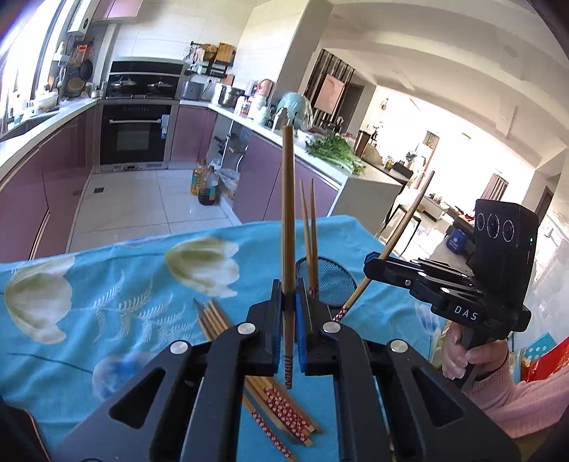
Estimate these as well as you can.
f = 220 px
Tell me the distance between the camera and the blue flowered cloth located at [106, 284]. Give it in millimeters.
218 millimetres.
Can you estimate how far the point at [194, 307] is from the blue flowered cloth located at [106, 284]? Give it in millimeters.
135 millimetres.
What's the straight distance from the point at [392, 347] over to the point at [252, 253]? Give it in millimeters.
344 millimetres.
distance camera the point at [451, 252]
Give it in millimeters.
3168 millimetres.
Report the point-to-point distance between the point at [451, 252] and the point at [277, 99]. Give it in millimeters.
3762 millimetres.
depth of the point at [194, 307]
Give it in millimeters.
268 millimetres.
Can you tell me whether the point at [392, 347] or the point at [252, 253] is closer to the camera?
The point at [392, 347].
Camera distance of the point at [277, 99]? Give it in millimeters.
1673 millimetres.
